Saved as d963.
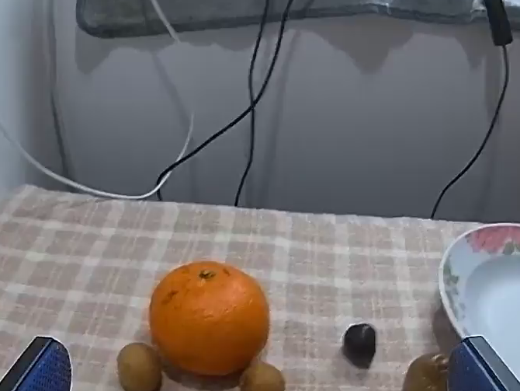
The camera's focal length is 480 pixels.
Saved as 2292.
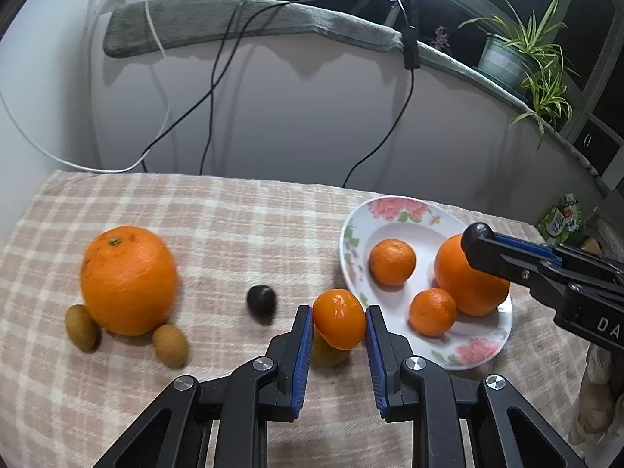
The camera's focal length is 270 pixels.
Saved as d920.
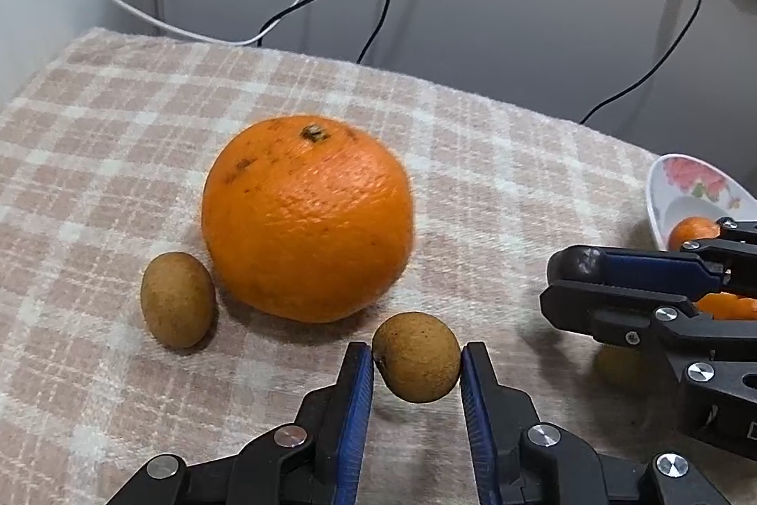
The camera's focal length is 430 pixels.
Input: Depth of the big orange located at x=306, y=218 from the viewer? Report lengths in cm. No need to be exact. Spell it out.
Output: Eleven centimetres.
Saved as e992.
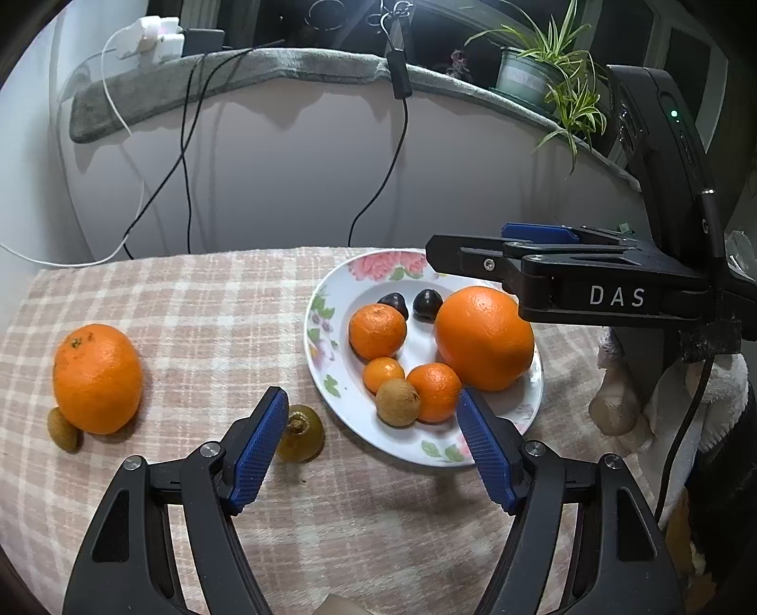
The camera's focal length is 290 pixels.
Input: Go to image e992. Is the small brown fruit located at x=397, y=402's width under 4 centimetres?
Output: Yep.
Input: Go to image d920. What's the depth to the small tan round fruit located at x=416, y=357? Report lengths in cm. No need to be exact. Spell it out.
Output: Eleven centimetres.
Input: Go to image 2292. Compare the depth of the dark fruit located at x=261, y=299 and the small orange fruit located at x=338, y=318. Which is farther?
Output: The dark fruit.
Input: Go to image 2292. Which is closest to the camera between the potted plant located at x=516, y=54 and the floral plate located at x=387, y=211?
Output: The floral plate.
